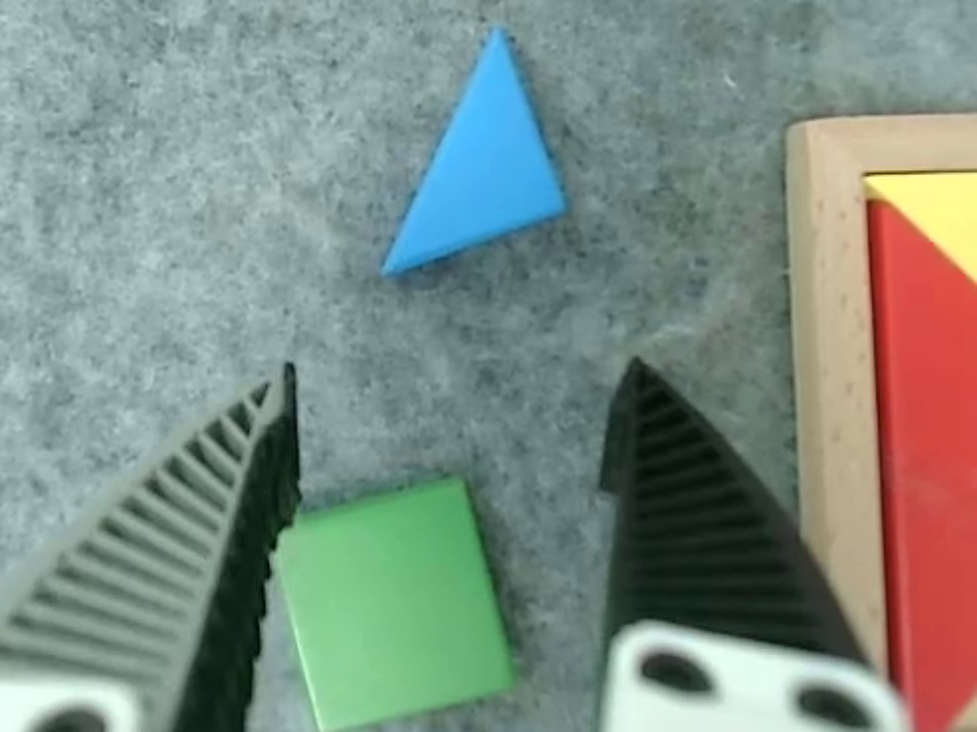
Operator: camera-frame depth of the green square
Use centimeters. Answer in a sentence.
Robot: Relative to the camera, the green square sits at a depth of 15.3 centimeters.
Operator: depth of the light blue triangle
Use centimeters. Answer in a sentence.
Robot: Relative to the camera, the light blue triangle sits at a depth of 15.3 centimeters.
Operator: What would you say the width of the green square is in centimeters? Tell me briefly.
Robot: Measured across, the green square comes to 3.4 centimeters.
